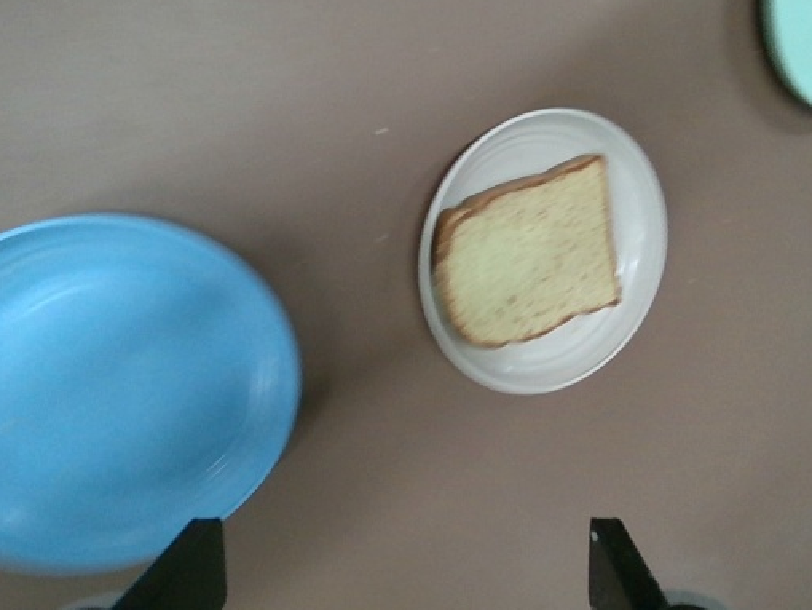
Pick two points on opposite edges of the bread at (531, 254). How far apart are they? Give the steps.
True size ≈ 11.0 cm
Opposite edges: (506, 184), (558, 325)
Size in the image = √((558 − 506)² + (325 − 184)²) = 150 px
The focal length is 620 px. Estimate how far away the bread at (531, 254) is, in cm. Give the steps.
Depth = focal length × true size ÷ size in the image = 620 × 11.0 ÷ 150 = 45.5 cm
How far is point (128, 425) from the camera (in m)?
0.354
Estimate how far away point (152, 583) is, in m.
0.118
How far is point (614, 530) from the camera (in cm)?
13.9
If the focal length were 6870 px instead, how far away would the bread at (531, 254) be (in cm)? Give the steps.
Depth = focal length × true size ÷ size in the image = 6870 × 11.0 ÷ 150 = 503.8 cm
